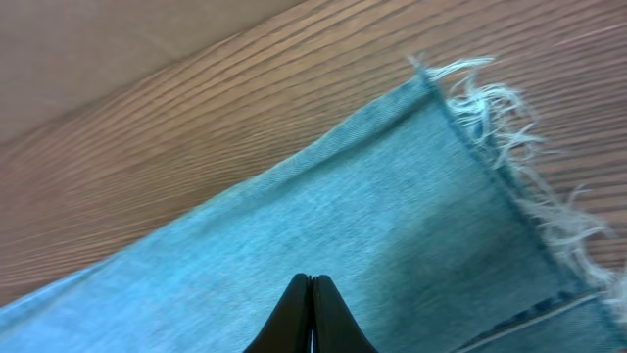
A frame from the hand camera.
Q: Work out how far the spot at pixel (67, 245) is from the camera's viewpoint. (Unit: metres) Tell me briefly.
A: About 0.298 m.
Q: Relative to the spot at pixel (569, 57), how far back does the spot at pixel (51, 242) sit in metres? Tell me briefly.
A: Something like 0.158 m.
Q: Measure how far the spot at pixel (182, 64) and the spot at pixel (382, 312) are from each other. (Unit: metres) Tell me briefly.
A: Roughly 0.241 m.
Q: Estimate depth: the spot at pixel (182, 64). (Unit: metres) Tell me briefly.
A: 0.266 m.
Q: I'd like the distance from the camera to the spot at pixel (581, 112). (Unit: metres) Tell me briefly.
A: Its depth is about 0.146 m.
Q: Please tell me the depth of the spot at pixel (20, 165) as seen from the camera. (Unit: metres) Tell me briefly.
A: The camera is 0.355 m from the spot at pixel (20, 165).
